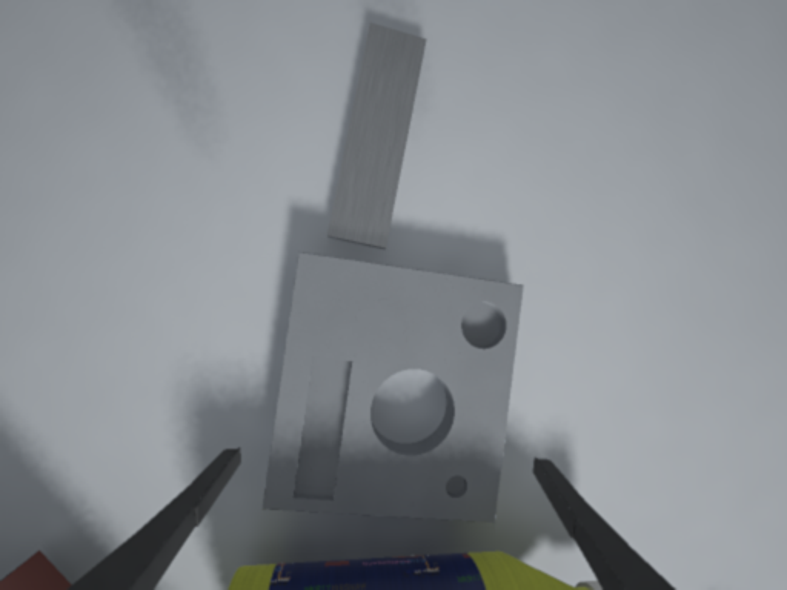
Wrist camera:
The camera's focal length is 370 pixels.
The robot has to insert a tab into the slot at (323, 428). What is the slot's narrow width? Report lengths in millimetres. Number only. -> 17
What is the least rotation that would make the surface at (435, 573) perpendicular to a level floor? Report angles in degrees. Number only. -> 4
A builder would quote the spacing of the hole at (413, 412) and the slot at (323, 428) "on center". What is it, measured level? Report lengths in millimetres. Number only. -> 40
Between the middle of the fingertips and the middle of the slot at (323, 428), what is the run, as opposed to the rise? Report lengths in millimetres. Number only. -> 24
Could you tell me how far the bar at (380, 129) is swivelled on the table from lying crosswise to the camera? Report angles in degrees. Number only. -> 79
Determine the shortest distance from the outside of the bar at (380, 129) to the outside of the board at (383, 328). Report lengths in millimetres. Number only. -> 9
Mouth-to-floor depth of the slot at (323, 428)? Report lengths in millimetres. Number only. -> 4
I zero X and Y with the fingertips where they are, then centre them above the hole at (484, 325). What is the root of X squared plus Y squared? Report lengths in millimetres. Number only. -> 62
